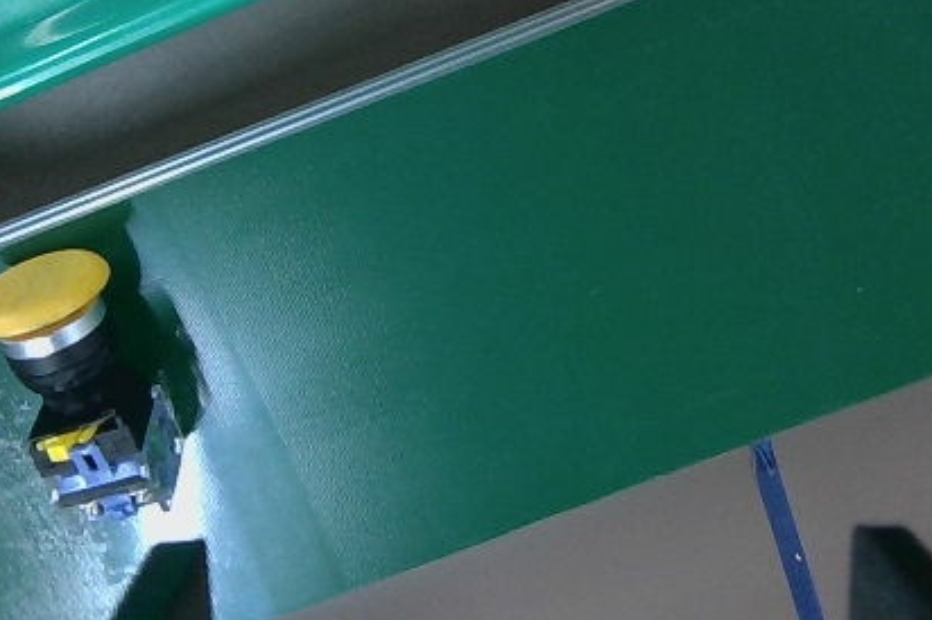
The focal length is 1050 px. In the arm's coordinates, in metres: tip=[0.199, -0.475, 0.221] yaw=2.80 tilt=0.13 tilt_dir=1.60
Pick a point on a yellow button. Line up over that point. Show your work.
Yellow button: at (50, 288)
Going straight down, the gripper lands at: (462, 256)
Gap right in the image ≈ -0.114 m
Gap up in the image ≈ 0.000 m
Image right, in the arm's axes = (cos(yaw), sin(yaw)) = (cos(2.80), sin(2.80)) = (-0.942, 0.335)
Image up, in the arm's axes = (-sin(yaw), cos(yaw)) = (-0.335, -0.942)
Move = gap right · image right + gap up · image up = -0.114 · (-0.942, 0.335) + 0.000 · (-0.335, -0.942) = (0.107, -0.038) m
Target = tip + move = (0.199, -0.475) + (0.107, -0.038) = (0.306, -0.513) m
Distance to move = √(0.107² + (-0.038)²) = 0.114 m
Lined up before the move (within 0.02 m)? 0.114 ≥ 0.02, so no
